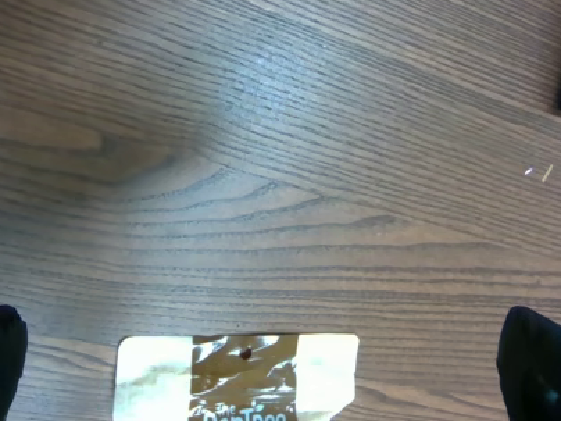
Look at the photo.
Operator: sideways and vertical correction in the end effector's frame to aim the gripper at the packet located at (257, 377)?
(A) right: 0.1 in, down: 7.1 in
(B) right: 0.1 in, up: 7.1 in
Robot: (A) right: 0.1 in, down: 7.1 in
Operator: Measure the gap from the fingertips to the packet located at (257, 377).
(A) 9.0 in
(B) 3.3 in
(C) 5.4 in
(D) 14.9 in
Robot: (A) 9.0 in
